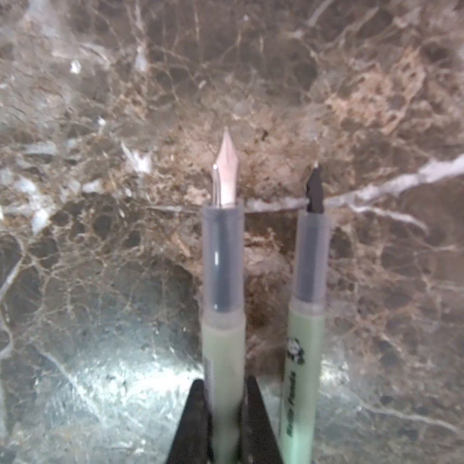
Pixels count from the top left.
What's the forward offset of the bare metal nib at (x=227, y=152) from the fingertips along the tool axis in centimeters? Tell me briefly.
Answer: Roughly 3.3 centimetres.
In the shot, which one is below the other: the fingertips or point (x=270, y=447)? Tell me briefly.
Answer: Point (x=270, y=447) appears below the fingertips in the shot.
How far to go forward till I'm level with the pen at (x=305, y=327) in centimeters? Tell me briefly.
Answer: 0.6 centimetres in the pointing direction.
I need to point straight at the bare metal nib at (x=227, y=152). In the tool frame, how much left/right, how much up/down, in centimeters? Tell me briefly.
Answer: You'd move 0.3 centimetres to the left and 5.8 centimetres up.
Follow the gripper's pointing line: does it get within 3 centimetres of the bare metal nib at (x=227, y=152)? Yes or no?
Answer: no
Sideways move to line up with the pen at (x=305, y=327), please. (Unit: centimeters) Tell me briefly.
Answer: For the pen at (x=305, y=327): 2.3 centimetres to the right.
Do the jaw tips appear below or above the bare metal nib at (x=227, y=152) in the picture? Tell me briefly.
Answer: In the picture, the jaw tips are below the bare metal nib at (x=227, y=152).
